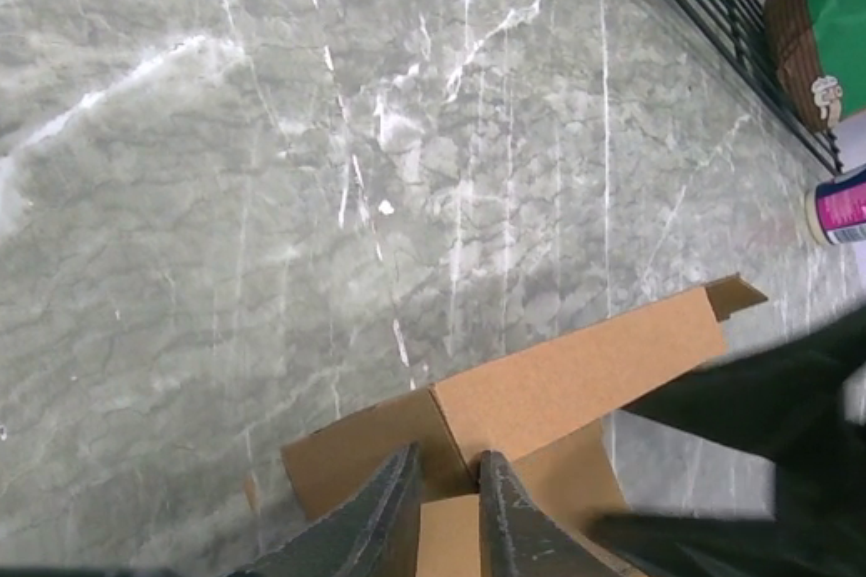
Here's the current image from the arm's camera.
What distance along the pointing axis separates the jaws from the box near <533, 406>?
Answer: 1.7 centimeters
